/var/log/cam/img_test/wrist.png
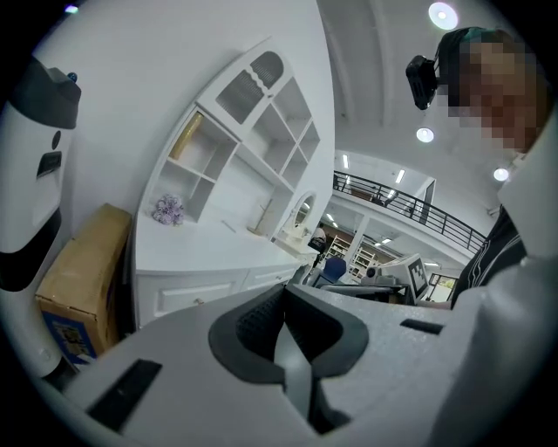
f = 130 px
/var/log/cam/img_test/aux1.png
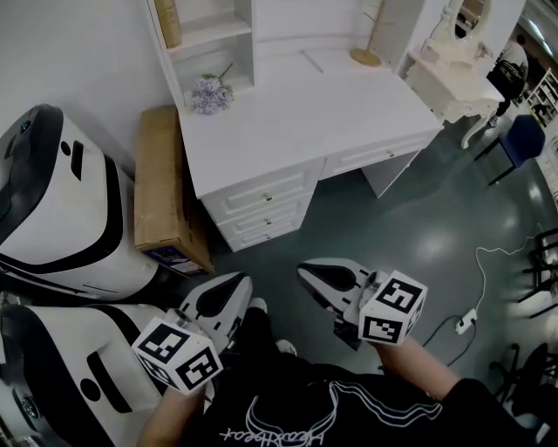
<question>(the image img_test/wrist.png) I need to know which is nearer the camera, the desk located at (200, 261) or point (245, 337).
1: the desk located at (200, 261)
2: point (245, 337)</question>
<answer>2</answer>
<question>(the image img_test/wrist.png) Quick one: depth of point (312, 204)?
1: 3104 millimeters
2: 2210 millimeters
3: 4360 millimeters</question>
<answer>2</answer>
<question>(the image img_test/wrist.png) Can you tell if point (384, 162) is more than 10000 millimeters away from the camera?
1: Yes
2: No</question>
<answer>2</answer>
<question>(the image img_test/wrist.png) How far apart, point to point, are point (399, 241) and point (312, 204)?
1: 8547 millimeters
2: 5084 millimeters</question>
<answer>2</answer>
